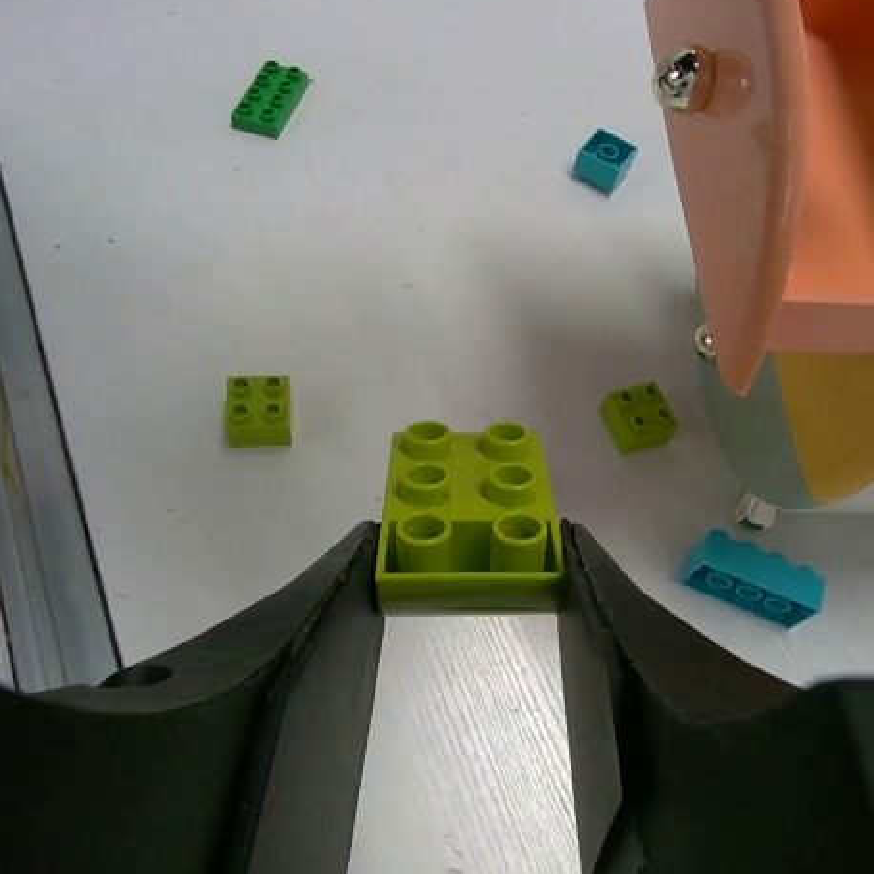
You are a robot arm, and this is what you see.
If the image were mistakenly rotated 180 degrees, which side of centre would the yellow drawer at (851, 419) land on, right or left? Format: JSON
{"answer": "left"}

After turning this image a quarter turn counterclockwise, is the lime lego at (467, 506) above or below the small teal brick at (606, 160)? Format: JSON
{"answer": "below"}

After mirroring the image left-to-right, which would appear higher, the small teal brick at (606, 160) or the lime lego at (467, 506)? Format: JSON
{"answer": "the small teal brick"}

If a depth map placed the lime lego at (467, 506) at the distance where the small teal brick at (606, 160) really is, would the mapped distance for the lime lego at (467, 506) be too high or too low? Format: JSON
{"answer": "too high"}

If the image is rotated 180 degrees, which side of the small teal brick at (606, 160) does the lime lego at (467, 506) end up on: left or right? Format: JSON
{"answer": "right"}

